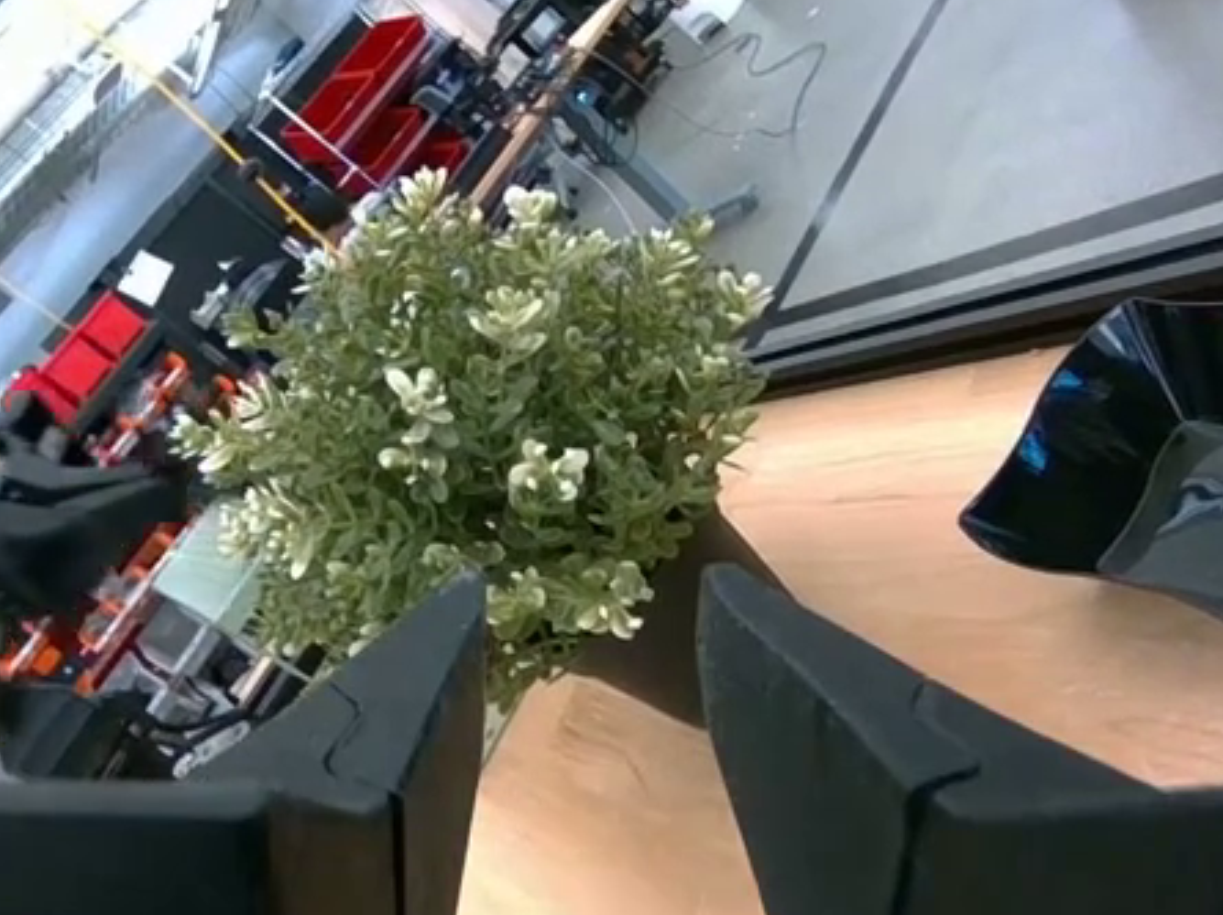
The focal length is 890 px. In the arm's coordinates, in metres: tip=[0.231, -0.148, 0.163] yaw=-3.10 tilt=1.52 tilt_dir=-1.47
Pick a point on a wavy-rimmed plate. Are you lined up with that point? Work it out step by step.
Wavy-rimmed plate: pixel (1207, 460)
Spot straight below the gripper: below the picture
Gap right in the picture ≈ 0.090 m
Gap up in the picture ≈ 0.134 m
Picture right, in the arm's axes = (cos(yaw), sin(yaw)) = (cos(-3.10), sin(-3.10)) = (-0.999, -0.042)
Picture up, in the arm's axes = (-sin(yaw), cos(yaw)) = (0.042, -0.999)
Move = gap right · picture right + gap up · picture up = 0.090 · (-0.999, -0.042) + 0.134 · (0.042, -0.999) = (-0.084, -0.138) m
Target = tip + move = (0.231, -0.148) + (-0.084, -0.138) = (0.147, -0.286) m
Distance to move = √((-0.084)² + (-0.138)²) = 0.162 m
Lined up (within 0.02 m)? 0.162 ≥ 0.02, so no
